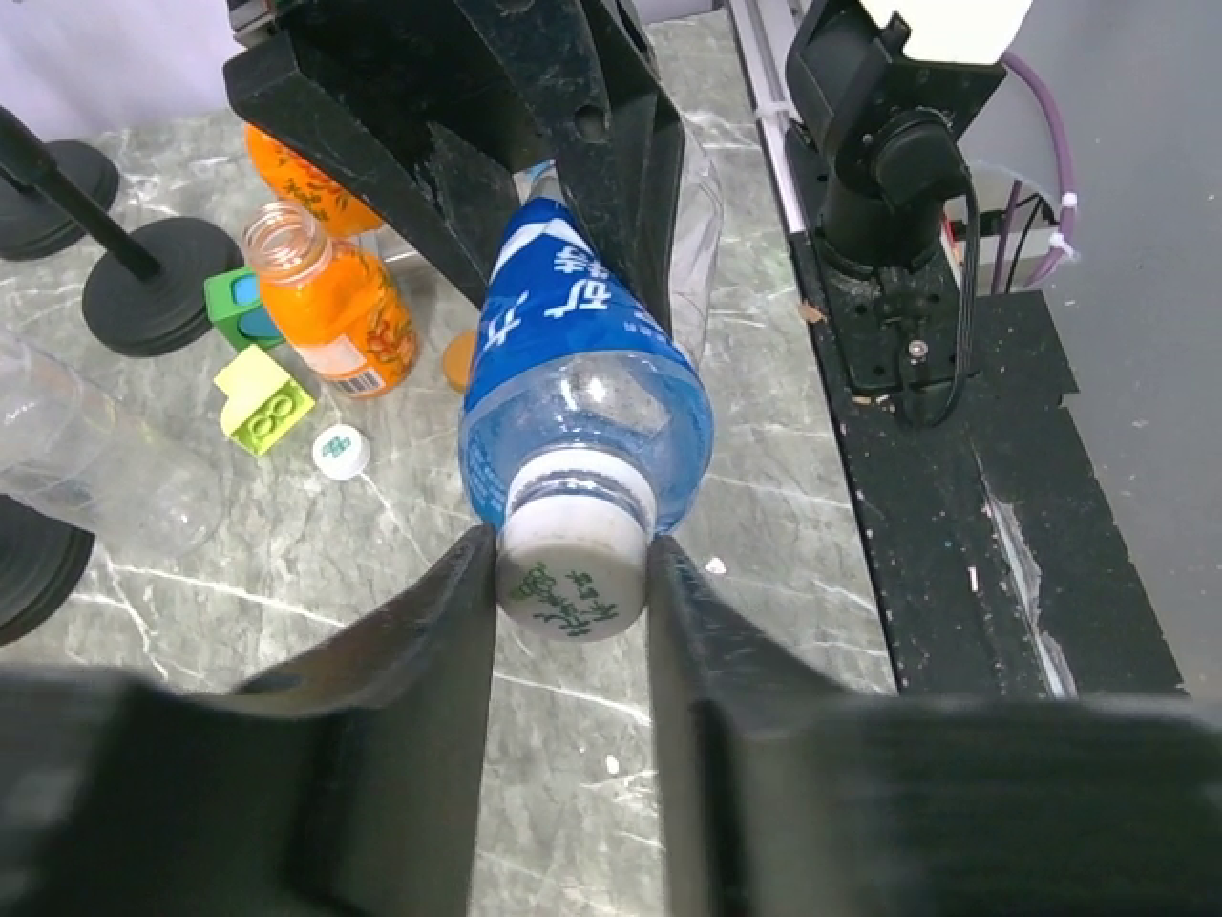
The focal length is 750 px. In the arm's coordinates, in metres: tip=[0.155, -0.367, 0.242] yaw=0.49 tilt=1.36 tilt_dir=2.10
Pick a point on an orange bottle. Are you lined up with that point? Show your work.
Orange bottle: at (294, 180)
Where the gripper would land if lowered vertically: (578, 552)
Gap right in the picture ≈ -0.216 m
Gap up in the picture ≈ 0.302 m
Picture right, in the arm's axes = (cos(yaw), sin(yaw)) = (cos(0.49), sin(0.49)) = (0.882, 0.471)
Picture up, in the arm's axes = (-sin(yaw), cos(yaw)) = (-0.471, 0.882)
Move = gap right · picture right + gap up · picture up = -0.216 · (0.882, 0.471) + 0.302 · (-0.471, 0.882) = (-0.333, 0.165) m
Goal = tip + move = (0.155, -0.367) + (-0.333, 0.165) = (-0.178, -0.202) m
Distance to move = √((-0.333)² + 0.165²) = 0.372 m
Lined up (within 0.02 m)? 0.372 ≥ 0.02, so no
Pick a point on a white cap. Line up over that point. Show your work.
White cap: at (340, 447)
Where the gripper would land if lowered vertically: (578, 552)
Gap right in the picture ≈ -0.185 m
Gap up in the picture ≈ 0.146 m
Picture right, in the arm's axes = (cos(yaw), sin(yaw)) = (cos(0.49), sin(0.49)) = (0.882, 0.471)
Picture up, in the arm's axes = (-sin(yaw), cos(yaw)) = (-0.471, 0.882)
Move = gap right · picture right + gap up · picture up = -0.185 · (0.882, 0.471) + 0.146 · (-0.471, 0.882) = (-0.232, 0.042) m
Goal = tip + move = (0.155, -0.367) + (-0.232, 0.042) = (-0.077, -0.325) m
Distance to move = √((-0.232)² + 0.042²) = 0.236 m
Lined up already (within 0.02 m)? 0.236 ≥ 0.02, so no
